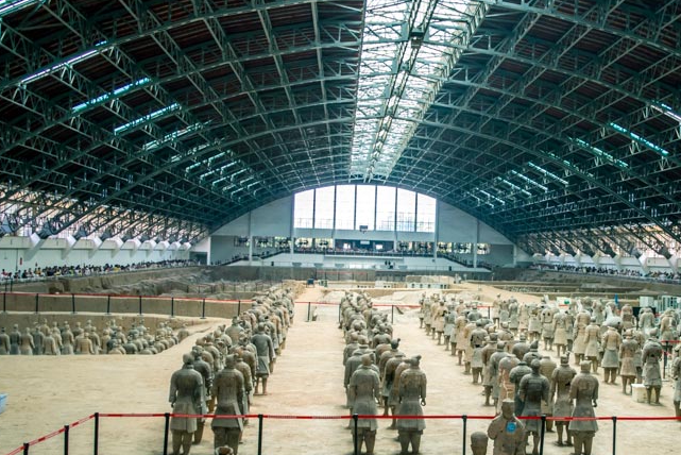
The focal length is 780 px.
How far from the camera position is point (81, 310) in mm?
39544

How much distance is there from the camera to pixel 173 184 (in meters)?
61.6

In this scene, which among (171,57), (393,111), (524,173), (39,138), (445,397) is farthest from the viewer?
(524,173)

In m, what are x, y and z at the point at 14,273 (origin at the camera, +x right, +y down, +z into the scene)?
(-20.29, 2.99, 52.69)

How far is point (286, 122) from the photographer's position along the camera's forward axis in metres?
51.1

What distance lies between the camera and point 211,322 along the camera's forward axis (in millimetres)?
35413

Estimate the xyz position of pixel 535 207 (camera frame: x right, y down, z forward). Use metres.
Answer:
(19.11, -1.95, 74.87)

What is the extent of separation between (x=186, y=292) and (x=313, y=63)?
19.2 m

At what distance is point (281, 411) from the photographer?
16857 mm

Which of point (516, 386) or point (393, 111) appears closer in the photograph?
point (516, 386)

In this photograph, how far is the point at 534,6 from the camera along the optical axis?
26.9 m

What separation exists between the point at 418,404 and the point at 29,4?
722 inches

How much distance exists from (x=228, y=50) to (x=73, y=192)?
68.1 ft

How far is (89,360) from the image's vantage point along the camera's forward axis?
23630mm

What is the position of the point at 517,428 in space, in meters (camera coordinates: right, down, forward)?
(2.23, 2.53, 9.55)

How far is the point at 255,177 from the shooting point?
72.5 metres

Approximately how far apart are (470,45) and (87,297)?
20943mm

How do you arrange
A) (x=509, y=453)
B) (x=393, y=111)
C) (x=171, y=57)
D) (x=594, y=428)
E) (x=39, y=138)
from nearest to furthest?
1. (x=509, y=453)
2. (x=594, y=428)
3. (x=171, y=57)
4. (x=39, y=138)
5. (x=393, y=111)

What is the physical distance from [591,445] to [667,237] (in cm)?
5421

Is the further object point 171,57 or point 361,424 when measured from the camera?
point 171,57

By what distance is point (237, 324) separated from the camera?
2308 cm

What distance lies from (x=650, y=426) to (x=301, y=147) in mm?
49699

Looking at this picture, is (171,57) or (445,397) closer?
(445,397)
